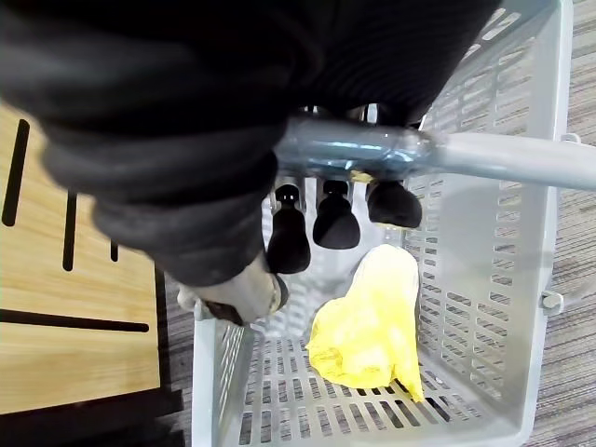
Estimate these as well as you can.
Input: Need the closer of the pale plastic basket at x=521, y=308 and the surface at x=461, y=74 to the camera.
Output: the pale plastic basket at x=521, y=308
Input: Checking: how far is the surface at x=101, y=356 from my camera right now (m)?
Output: about 0.386 m
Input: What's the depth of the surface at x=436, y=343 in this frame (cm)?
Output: about 31.7 cm
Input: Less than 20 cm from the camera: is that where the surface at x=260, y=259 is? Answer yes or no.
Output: yes
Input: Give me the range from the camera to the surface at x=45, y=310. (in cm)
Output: about 33.1 cm
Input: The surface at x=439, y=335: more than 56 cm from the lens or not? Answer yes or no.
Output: no
